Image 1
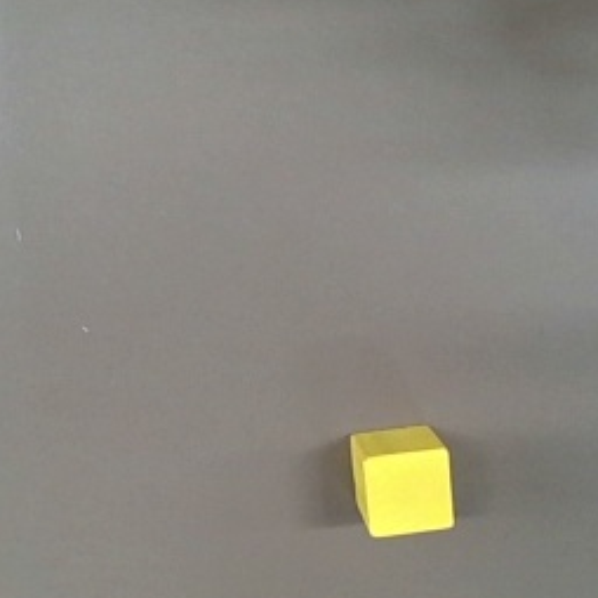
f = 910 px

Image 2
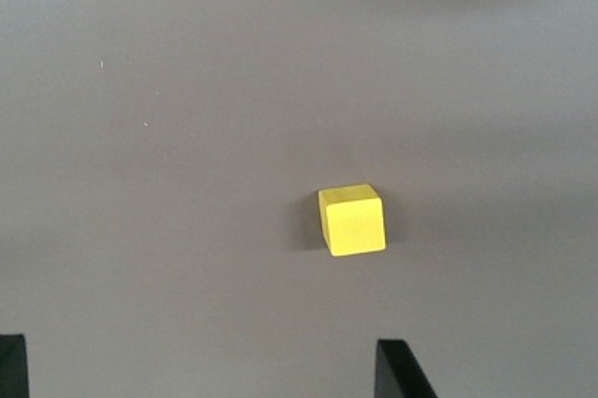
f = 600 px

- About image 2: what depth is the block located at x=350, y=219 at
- About 52.3 centimeters.
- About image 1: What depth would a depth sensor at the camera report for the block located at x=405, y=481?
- About 52.0 centimeters.
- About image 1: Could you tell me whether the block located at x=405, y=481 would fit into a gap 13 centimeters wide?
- Yes.
